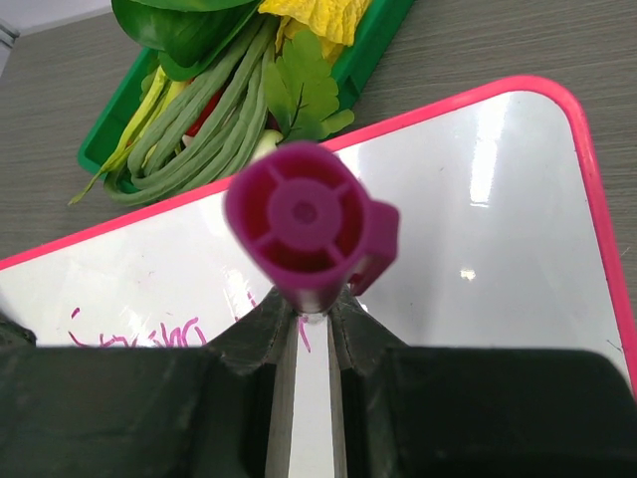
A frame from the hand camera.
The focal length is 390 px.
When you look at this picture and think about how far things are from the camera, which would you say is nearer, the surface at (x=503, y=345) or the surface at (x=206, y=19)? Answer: surface at (x=503, y=345)
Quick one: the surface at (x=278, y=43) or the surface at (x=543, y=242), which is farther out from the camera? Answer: surface at (x=278, y=43)
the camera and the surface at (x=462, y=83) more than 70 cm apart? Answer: No.
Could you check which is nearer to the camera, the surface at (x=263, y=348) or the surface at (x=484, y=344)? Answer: surface at (x=263, y=348)
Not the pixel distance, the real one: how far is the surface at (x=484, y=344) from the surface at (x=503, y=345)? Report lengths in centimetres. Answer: 0.8
